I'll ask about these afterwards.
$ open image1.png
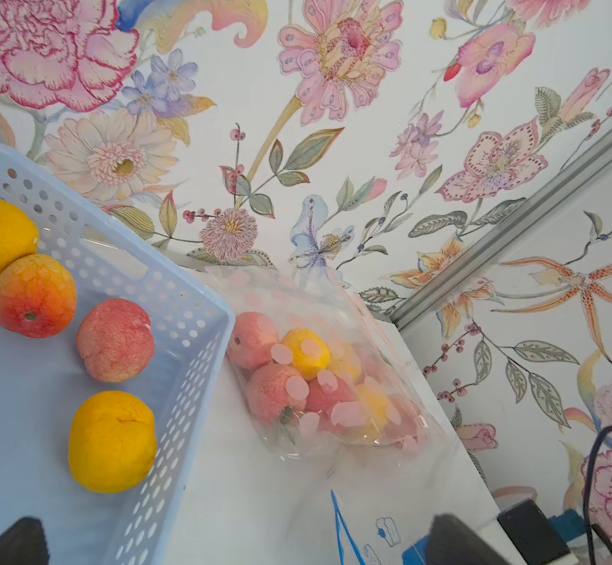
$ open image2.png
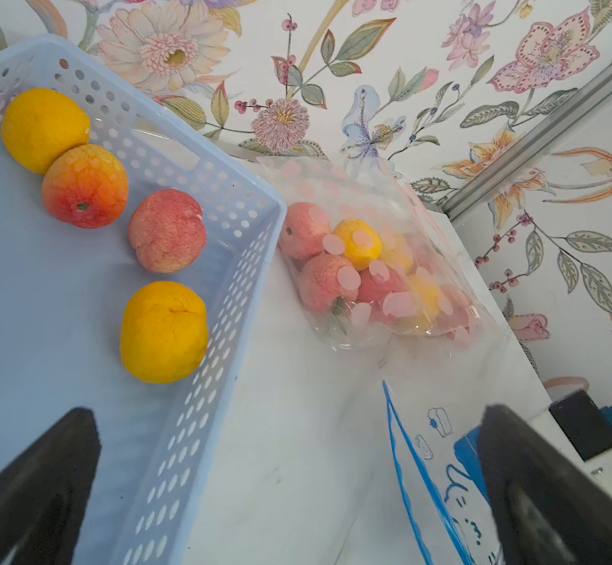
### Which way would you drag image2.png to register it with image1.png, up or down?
down

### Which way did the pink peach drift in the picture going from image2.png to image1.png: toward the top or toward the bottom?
toward the bottom

